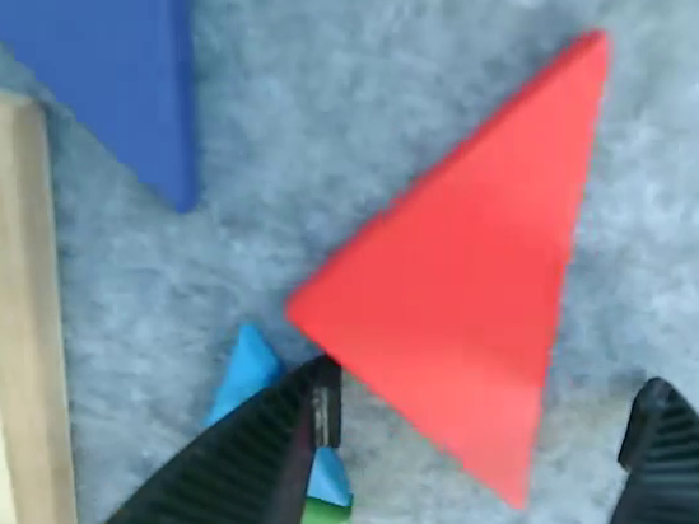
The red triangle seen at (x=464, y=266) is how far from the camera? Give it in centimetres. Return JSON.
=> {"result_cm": 9.7}
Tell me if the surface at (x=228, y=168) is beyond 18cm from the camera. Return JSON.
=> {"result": false}
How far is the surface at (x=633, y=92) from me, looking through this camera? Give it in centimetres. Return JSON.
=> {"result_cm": 8.9}
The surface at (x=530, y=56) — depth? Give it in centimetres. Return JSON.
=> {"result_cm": 8.8}
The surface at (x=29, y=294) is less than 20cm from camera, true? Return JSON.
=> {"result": true}
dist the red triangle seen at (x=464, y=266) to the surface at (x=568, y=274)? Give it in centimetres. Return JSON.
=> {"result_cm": 2.2}
